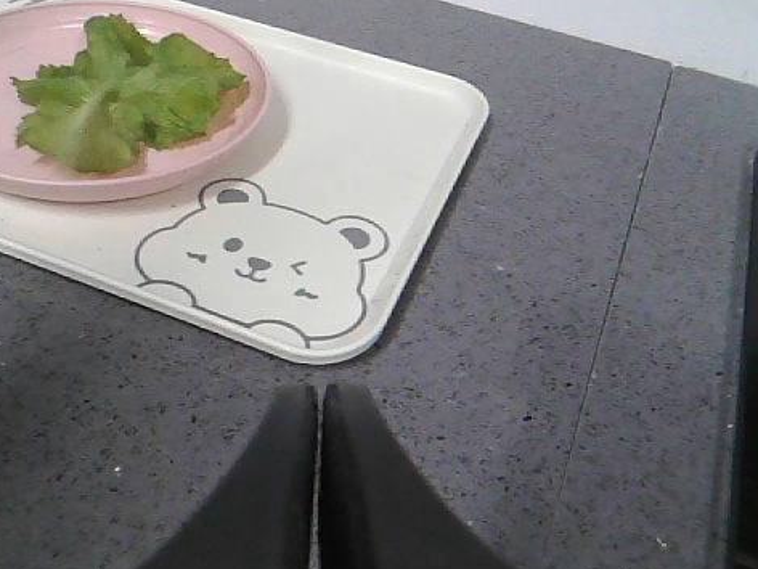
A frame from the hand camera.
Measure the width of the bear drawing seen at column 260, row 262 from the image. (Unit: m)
0.104m
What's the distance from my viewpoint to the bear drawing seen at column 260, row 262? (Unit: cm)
38.8cm
